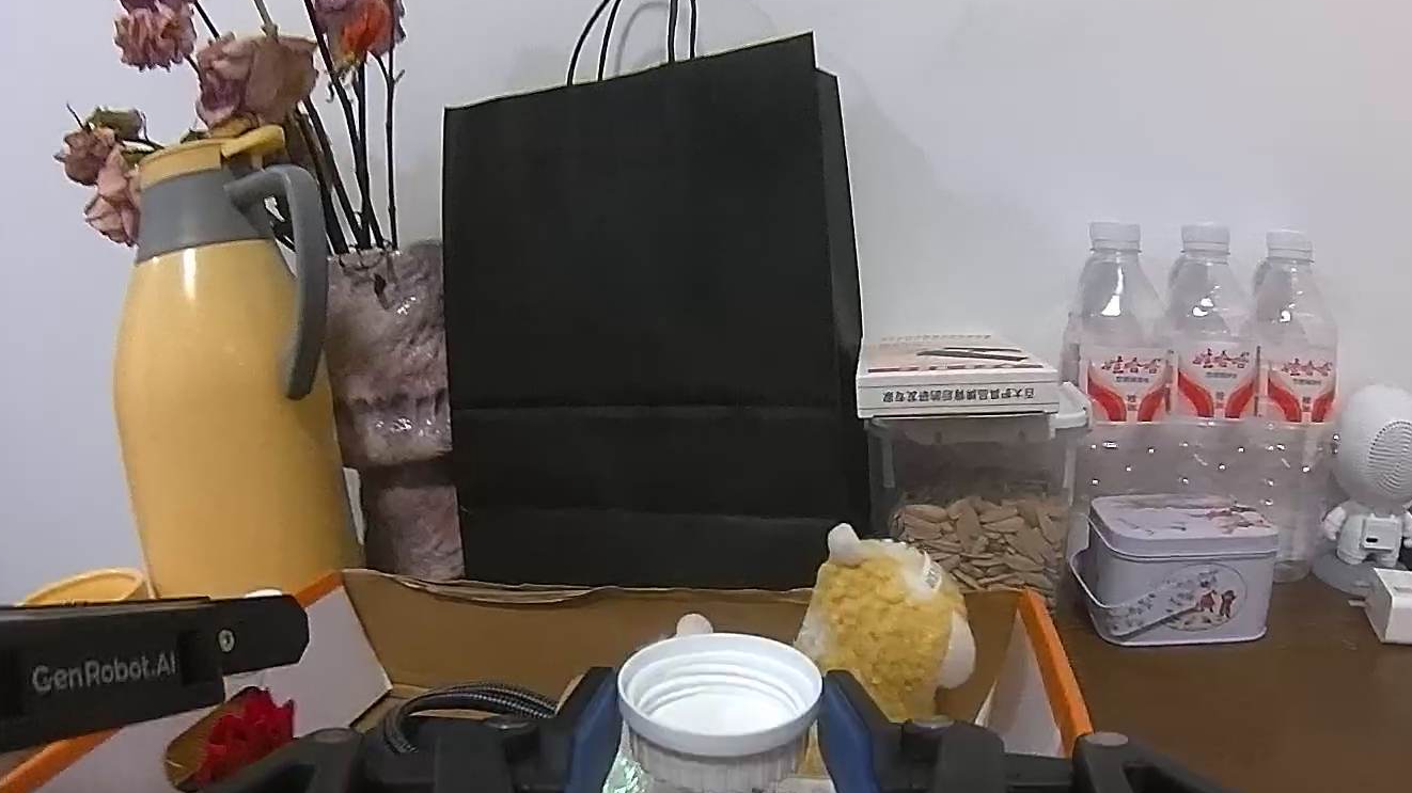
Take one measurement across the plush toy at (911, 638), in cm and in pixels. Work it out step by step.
True size ≈ 6.1 cm
Opposite edges: (818, 574), (968, 677)
Size in pixels = √((968 − 818)² + (677 − 574)²) = 182 px
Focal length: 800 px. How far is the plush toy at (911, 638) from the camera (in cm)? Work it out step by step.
Depth = focal length × true size ÷ size in pixels = 800 × 6.1 ÷ 182 = 26.8 cm
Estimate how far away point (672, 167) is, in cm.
41.3
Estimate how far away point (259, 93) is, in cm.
37.8
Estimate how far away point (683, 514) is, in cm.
46.0
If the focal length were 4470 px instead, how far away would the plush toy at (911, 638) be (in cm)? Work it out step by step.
Depth = focal length × true size ÷ size in pixels = 4470 × 6.1 ÷ 182 = 149.8 cm
